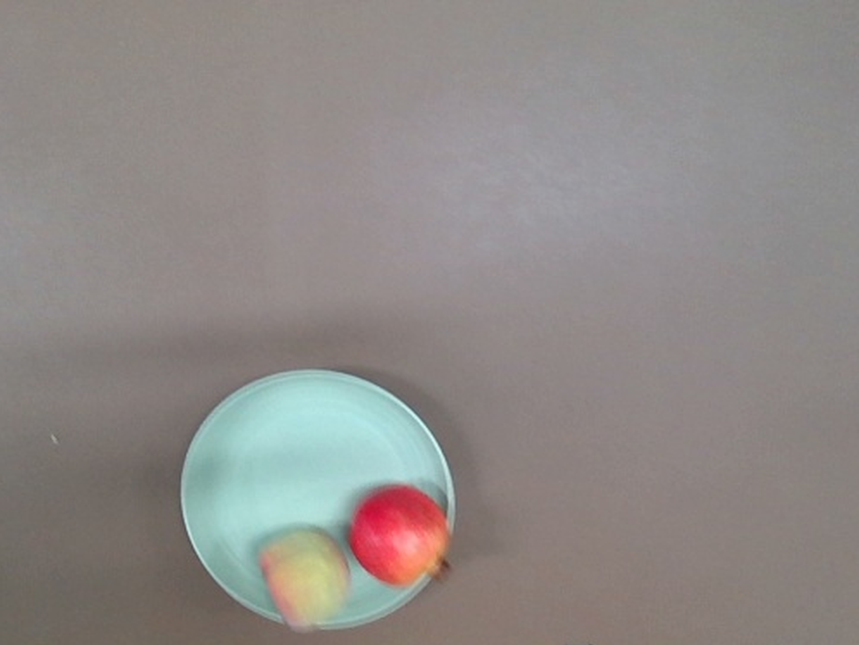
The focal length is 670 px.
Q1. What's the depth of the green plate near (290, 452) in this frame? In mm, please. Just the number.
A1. 567

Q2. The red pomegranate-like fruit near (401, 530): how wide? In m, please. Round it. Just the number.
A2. 0.08

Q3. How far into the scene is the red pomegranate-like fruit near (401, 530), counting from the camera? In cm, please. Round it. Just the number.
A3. 51

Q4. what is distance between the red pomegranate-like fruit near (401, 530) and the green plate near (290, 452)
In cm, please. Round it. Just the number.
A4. 12

